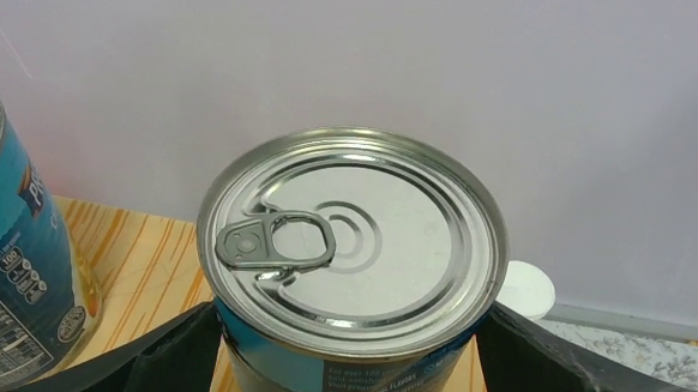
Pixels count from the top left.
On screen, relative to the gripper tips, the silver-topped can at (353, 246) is higher.
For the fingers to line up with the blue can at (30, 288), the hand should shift 121 mm to the left.
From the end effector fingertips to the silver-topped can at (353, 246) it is 33 mm.
